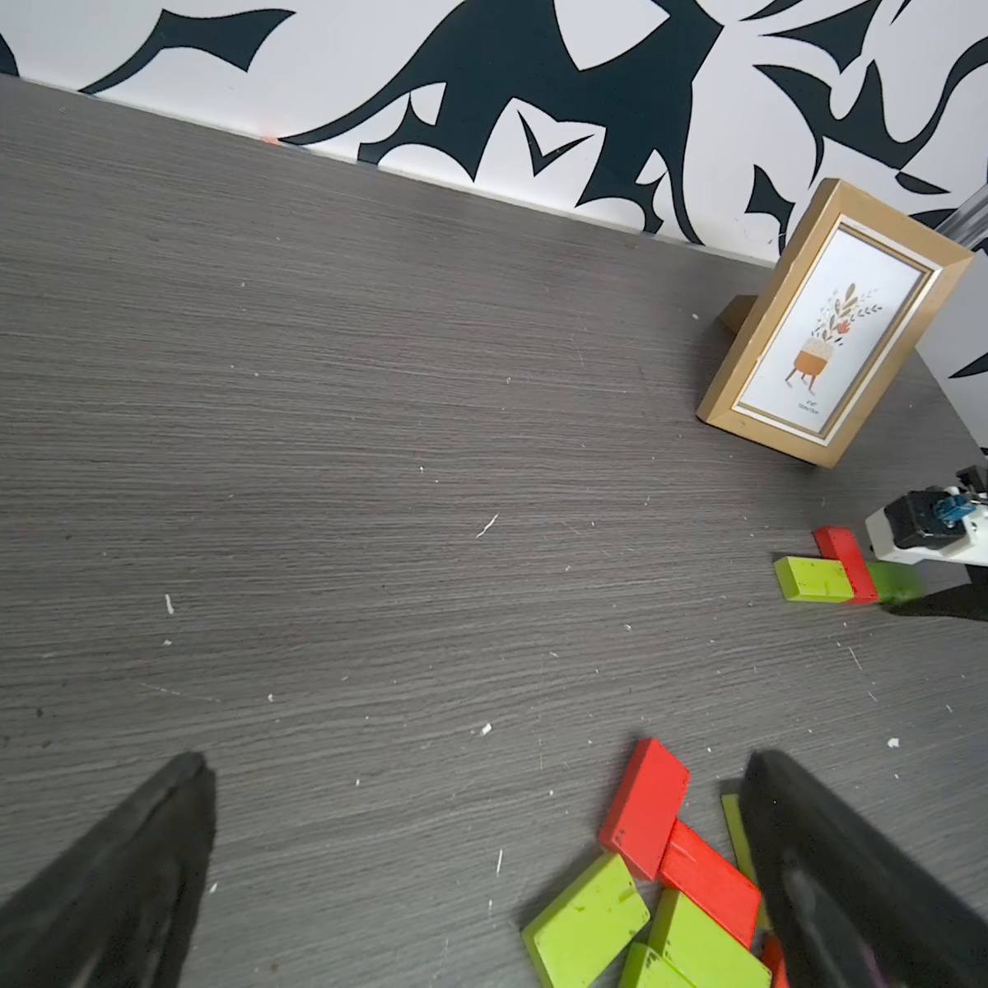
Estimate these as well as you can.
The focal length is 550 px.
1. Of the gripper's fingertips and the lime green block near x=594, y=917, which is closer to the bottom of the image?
The lime green block near x=594, y=917
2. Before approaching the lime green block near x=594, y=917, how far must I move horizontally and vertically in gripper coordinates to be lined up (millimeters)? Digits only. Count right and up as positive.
(60, -210)
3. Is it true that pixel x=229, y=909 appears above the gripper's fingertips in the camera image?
No
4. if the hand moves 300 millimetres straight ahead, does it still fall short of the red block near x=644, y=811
No
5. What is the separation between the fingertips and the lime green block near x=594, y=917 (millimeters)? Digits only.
235
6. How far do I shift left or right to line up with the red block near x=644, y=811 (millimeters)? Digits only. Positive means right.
94
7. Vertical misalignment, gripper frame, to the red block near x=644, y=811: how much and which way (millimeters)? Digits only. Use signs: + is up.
-199
